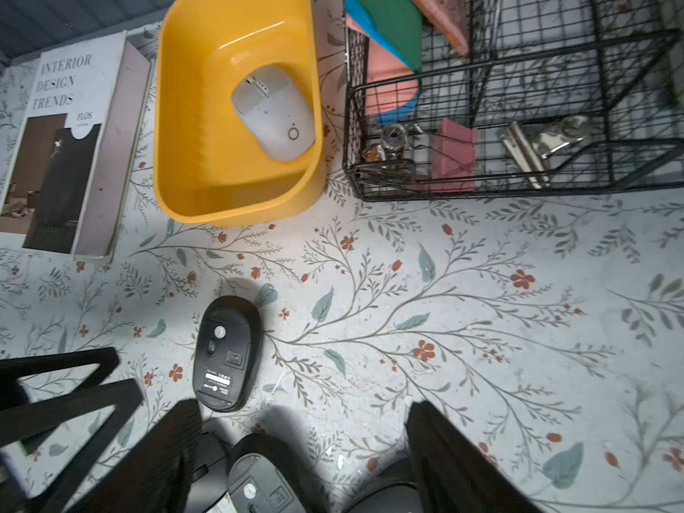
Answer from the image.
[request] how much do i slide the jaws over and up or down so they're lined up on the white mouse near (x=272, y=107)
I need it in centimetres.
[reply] left: 3.5cm and up: 7.9cm
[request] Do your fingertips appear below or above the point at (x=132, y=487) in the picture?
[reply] above
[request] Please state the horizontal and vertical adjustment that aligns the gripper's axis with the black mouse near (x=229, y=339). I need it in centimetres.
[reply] left: 7.1cm and down: 9.3cm
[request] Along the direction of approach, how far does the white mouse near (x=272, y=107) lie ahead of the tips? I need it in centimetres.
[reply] roughly 23.7cm
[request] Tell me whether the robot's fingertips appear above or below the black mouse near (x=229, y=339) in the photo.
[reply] below
